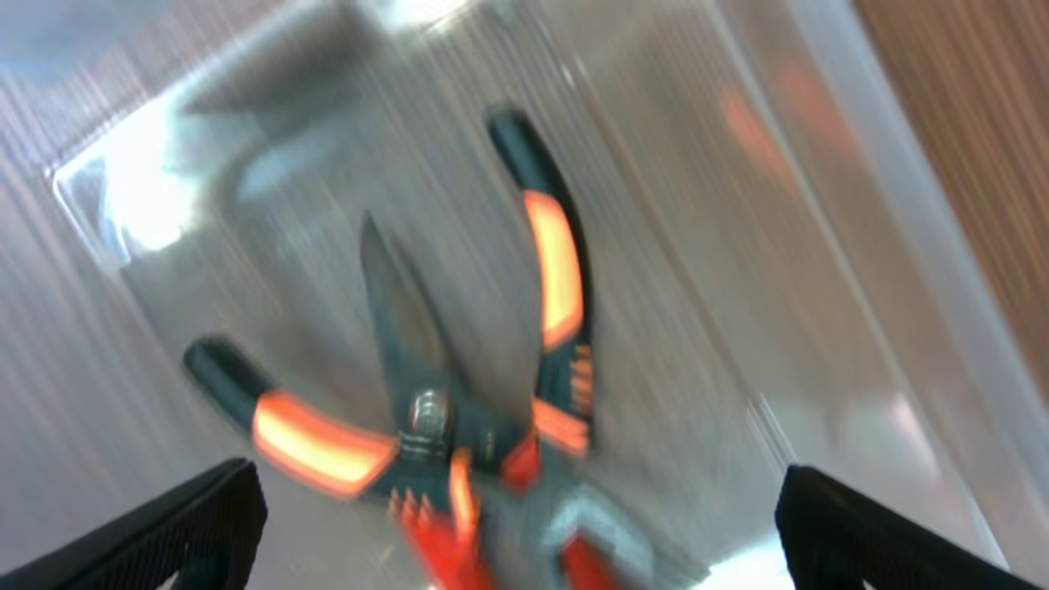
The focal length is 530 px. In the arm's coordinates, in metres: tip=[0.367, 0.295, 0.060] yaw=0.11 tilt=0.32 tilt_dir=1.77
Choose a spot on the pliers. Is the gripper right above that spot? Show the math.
Pliers: pixel (461, 451)
Going straight down, the gripper lands at: (525, 400)
Error right in the picture ≈ -0.018 m
Error up in the picture ≈ -0.017 m
Picture right, in the arm's axes = (cos(yaw), sin(yaw)) = (cos(0.11), sin(0.11)) = (0.994, 0.110)
Picture up, in the arm's axes = (-sin(yaw), cos(yaw)) = (-0.110, 0.994)
Move = error right × picture right + error up × picture up = -0.018 × (0.994, 0.110) + (-0.017) × (-0.110, 0.994) = (-0.016, -0.019) m
New position = tip + move = (0.367, 0.295) + (-0.016, -0.019) = (0.351, 0.276) m
Distance to move = √((-0.016)² + (-0.019)²) = 0.025 m
Lined up (within 0.02 m)? 0.025 ≥ 0.02, so no
